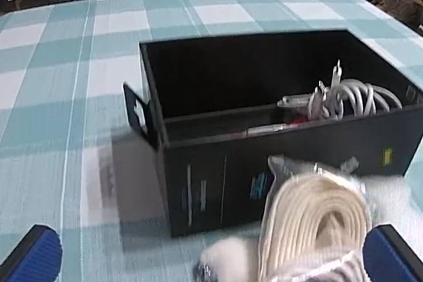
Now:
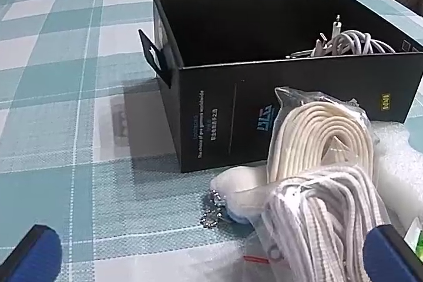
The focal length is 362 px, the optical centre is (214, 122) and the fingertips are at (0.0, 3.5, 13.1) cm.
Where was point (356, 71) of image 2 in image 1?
[357, 131]
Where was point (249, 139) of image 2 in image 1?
[241, 207]
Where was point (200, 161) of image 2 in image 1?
[190, 228]
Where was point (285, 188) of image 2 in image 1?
out of view
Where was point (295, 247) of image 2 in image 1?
out of view
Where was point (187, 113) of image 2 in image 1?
[173, 185]
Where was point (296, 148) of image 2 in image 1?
[289, 230]
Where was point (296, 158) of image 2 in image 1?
[289, 241]
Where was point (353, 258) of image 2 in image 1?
out of view
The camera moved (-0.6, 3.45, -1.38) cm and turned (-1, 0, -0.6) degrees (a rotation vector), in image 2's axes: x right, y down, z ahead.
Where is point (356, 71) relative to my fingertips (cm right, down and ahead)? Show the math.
Same point in image 1: (357, 131)
Lens distortion: too large to triangulate
Estimated depth ~ 20.7 cm
Right of the camera ~ 8.7 cm
Down from the camera ~ -3.1 cm
From the fingertips = (right, down, depth) - fingertips = (8.7, -3.1, 20.7) - (0.0, 3.5, 13.1) = (8.7, -6.6, 7.6) cm
If I closed now, would that point be between the fingertips? no
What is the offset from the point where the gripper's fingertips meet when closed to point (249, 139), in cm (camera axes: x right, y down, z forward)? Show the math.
Same point in image 1: (241, 207)
Lens distortion: small
Without the rotation = (241, 207) rotated by (1, 0, 0.6) degrees = (240, 201)
Disparity in y = 201 - 139 = 62 px
Pixels from centre = 201 - 122 = 79 px
Depth = (focal length * move down - pixels from centre * move ahead) / disparity = (362 * 3.45 - 79 * (-1.38)) / 62 = (1248.9 - (-109.02)) / 62 = 1357.92 / 62 = 21.9 cm
Right of the camera = (x - centre x) * depth / focal length = (249 - 214) * 21.9 / 362 = 2.1 cm
Down from the camera = (y - centre y) * depth / focal length = (139 - 122) * 21.9 / 362 = 1.0 cm
From the fingertips = (right, down, depth) - fingertips = (2.1, 1.0, 21.9) - (0.0, 3.5, 13.1) = (2.1, -2.5, 8.8) cm
If I closed now, would that point be between the fingertips? no
